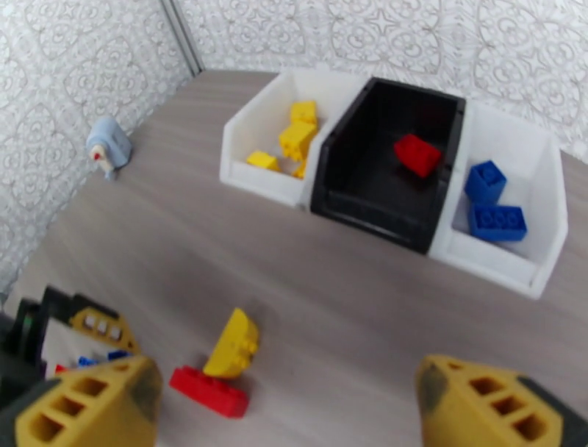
Input: Reading the photo left to right like a line of English text, do you come to the blue brick at pixel (484, 185) after or before the photo's centre?
Output: after
Input: If a laser pointer's dot moved from the blue brick at pixel (484, 185) to the yellow brick at pixel (258, 159) on a screen displaying this picture, would it travel left or right?
Output: left
